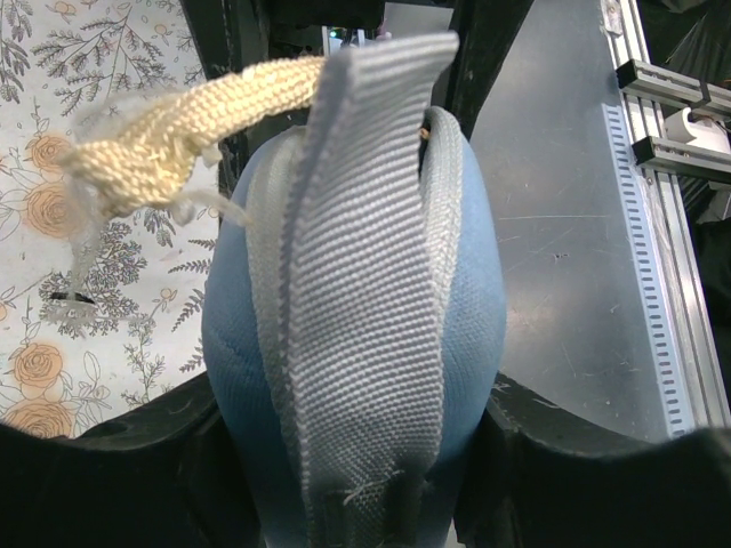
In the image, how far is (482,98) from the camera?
0.128 m

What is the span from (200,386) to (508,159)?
0.501m

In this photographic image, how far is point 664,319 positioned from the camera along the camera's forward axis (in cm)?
58.8

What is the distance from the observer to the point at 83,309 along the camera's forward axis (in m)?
0.330

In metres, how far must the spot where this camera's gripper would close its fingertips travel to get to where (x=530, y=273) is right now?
0.404

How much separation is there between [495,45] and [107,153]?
97 millimetres

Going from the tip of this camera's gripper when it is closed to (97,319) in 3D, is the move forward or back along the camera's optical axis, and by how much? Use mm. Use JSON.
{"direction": "forward", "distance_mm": 183}

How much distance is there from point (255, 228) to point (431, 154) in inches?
1.27

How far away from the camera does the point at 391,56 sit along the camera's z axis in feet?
0.202

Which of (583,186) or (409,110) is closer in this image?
(409,110)

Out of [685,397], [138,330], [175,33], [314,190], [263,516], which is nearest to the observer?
[314,190]

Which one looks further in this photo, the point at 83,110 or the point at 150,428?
the point at 83,110

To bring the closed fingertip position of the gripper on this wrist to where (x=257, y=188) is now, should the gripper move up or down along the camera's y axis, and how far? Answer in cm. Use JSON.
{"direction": "up", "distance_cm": 3.3}

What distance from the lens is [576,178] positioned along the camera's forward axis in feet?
1.895

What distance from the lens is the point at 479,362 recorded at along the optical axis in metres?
0.074

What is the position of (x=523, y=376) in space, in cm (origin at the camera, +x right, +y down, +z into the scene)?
(15.5, 10.0, 47.8)

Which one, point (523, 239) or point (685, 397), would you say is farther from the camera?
point (685, 397)

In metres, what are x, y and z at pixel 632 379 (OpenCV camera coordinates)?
(0.297, 0.118, 0.542)

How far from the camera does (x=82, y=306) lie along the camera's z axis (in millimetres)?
330

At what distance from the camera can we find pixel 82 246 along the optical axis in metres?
0.338

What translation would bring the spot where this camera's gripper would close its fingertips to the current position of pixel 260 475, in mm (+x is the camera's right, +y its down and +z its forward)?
(-15, 13, -68)

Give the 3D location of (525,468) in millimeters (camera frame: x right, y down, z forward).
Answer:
(20, 24, 60)

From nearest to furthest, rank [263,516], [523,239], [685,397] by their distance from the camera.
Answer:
[263,516] → [523,239] → [685,397]

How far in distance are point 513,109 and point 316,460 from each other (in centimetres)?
56.5

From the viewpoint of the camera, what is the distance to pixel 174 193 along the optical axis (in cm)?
6.5

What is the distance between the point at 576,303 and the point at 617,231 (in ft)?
0.409
